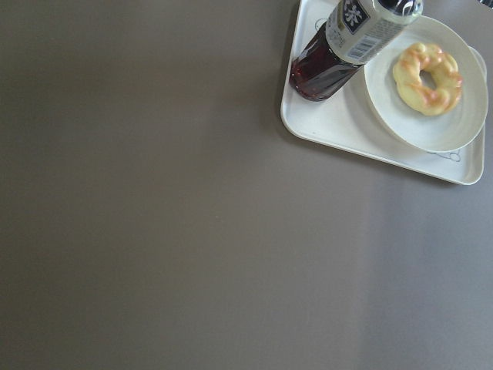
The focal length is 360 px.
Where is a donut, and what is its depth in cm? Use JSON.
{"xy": [420, 57], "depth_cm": 48.3}
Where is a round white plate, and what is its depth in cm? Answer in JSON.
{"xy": [449, 131], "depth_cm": 49.5}
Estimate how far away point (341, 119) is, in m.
0.462
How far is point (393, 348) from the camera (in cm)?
42.8
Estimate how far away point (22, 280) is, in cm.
35.8
